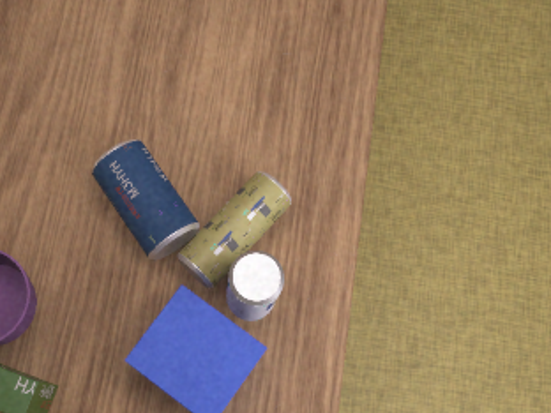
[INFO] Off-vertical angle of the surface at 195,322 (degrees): 90 deg
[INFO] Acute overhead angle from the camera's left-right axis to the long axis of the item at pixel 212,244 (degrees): 48 deg
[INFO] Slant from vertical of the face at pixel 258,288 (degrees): 90 deg
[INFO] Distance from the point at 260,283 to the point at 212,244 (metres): 0.11 metres
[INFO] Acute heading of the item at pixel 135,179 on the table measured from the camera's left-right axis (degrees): 54 deg
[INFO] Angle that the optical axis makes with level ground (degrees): 75 deg
